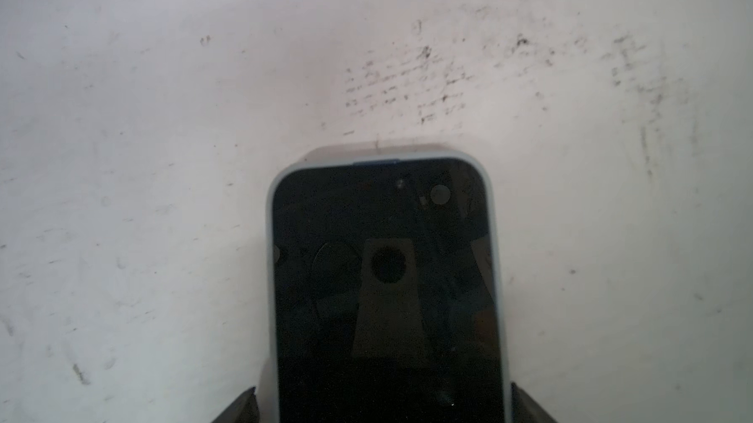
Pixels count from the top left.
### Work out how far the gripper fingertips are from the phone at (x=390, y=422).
It measures 0.005 metres.

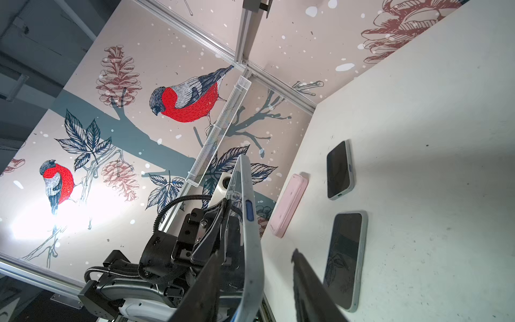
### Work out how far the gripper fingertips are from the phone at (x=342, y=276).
It measures 0.299 metres.

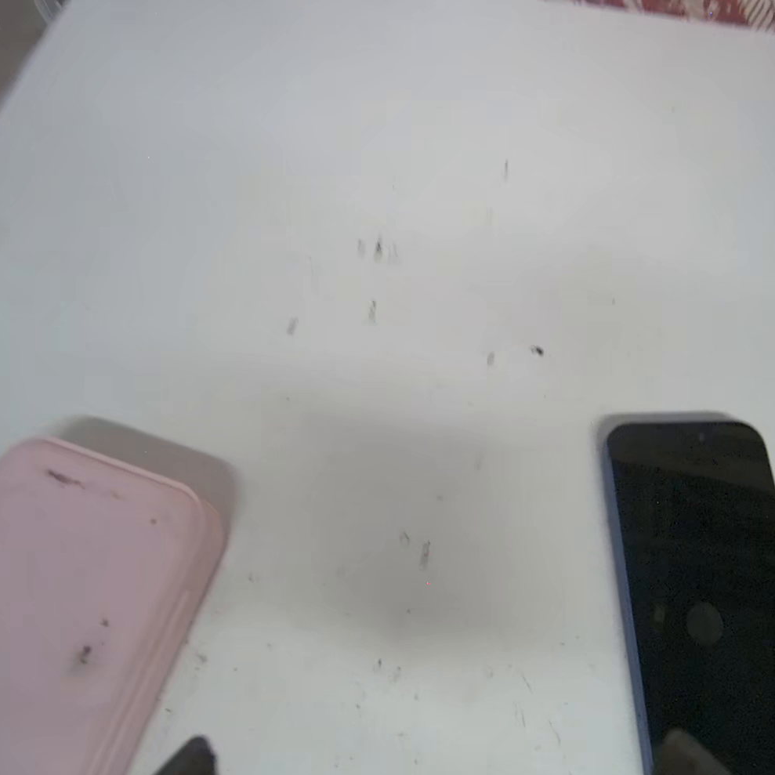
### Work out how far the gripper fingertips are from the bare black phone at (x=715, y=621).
It measures 0.162 metres.

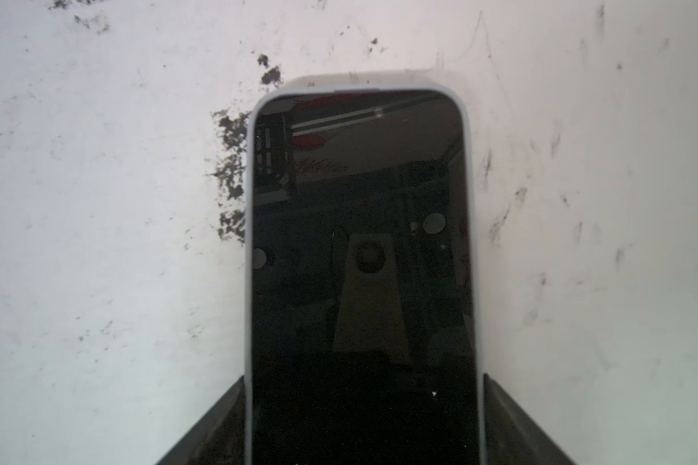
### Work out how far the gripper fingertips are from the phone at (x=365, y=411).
It measures 0.006 metres.

